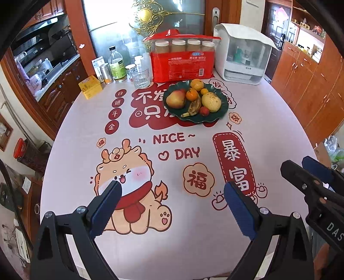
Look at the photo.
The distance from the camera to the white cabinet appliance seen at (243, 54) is 43.2 centimeters.
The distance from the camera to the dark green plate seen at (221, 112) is 41.6 centimeters.
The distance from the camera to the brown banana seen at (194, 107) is 40.9 centimeters.
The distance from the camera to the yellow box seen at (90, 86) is 52.1 centimeters.
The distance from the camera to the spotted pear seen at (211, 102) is 39.5 centimeters.
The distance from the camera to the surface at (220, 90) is 47.5 centimeters.
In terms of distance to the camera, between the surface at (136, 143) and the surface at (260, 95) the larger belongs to the surface at (260, 95).
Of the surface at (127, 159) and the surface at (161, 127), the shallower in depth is the surface at (127, 159).
